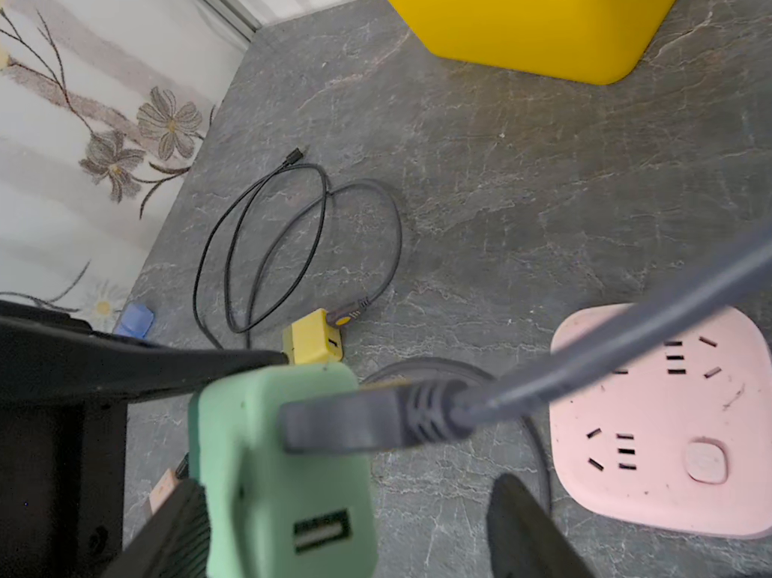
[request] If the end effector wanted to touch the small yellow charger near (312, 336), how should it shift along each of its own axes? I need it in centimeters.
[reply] left by 2.3, down by 17.4 and forward by 27.0
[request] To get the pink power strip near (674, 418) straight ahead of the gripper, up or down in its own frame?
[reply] down
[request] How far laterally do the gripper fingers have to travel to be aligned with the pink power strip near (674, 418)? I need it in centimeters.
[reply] right by 15.3
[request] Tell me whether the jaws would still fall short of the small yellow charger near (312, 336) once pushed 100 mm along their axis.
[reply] Yes.
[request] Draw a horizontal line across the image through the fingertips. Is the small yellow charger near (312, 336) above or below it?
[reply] Above.
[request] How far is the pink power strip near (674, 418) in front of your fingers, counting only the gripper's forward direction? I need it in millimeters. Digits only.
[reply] 110
